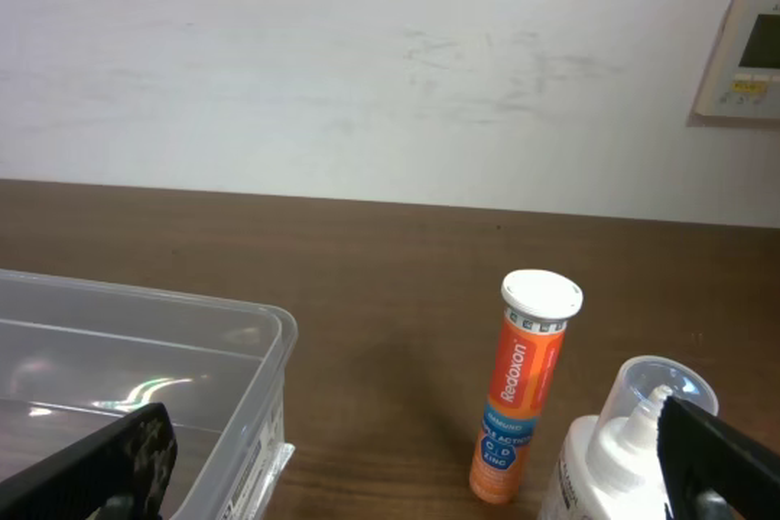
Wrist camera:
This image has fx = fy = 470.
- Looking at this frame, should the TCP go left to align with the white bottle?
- No
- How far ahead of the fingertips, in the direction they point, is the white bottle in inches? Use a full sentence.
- To be level with the white bottle, the gripper must still advance 1.8 inches.
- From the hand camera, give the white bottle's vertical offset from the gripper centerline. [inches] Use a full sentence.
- Seen from the wrist camera, the white bottle sits off the gripper axis vertically, at 2.8 inches down.
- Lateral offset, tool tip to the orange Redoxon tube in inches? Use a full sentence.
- Measured left/right from the fingertips, the orange Redoxon tube sits 2.3 inches to the right.
